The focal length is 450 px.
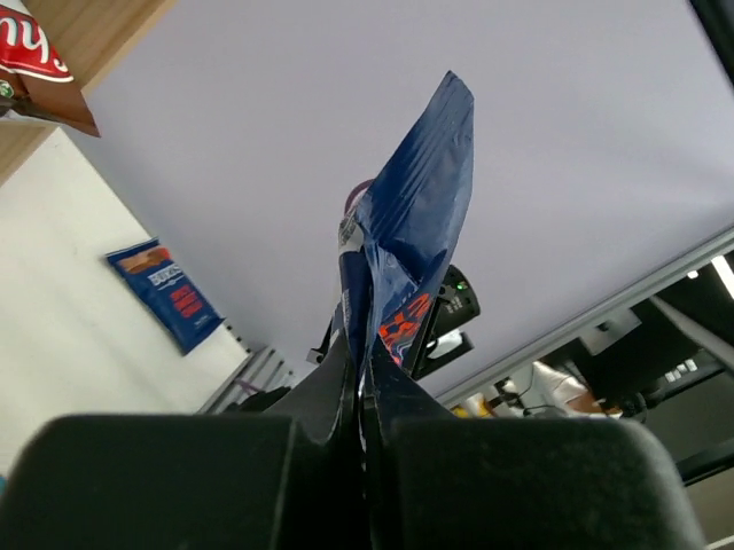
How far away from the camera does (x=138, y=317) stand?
67.8 centimetres

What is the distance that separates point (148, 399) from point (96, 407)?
0.254ft

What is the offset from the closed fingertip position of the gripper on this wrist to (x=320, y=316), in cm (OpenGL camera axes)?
(-9.6, -5.7, -76.0)

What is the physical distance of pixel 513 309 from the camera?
85.1cm

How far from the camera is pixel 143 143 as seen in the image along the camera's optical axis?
2.767 feet

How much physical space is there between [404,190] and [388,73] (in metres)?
0.693

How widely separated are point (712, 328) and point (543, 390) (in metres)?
4.230

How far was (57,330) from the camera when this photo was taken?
55.4 cm

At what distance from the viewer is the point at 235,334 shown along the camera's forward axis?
92.7cm

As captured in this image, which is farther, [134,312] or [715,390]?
[715,390]

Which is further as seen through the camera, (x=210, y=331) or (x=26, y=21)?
(x=210, y=331)

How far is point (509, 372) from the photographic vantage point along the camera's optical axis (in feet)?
2.844

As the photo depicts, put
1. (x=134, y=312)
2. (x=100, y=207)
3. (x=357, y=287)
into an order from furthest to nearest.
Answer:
1. (x=100, y=207)
2. (x=134, y=312)
3. (x=357, y=287)

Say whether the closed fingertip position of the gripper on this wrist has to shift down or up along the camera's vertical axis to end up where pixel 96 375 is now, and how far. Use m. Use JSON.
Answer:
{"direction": "down", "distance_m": 0.103}

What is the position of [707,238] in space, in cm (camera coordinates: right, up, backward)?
(58.7, 7.0, -76.7)

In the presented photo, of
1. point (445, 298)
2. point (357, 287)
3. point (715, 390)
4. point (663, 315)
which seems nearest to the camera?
point (357, 287)

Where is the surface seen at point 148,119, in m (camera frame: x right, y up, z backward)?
(-0.412, 0.299, -0.829)

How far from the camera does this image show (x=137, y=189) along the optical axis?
2.849 ft

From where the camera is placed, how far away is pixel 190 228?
883mm

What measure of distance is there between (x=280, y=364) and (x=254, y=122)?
1.580 ft

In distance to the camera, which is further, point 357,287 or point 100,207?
point 100,207

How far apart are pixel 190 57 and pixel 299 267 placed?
1.388 ft

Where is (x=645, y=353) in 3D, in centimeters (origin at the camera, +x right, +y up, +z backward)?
(54.7, -14.7, -87.7)

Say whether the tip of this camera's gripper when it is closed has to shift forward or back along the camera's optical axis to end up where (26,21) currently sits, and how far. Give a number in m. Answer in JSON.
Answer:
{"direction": "forward", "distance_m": 0.223}

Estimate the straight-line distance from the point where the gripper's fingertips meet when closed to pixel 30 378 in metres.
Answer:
0.516

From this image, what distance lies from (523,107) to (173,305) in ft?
2.176

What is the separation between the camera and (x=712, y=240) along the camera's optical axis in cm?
76.2
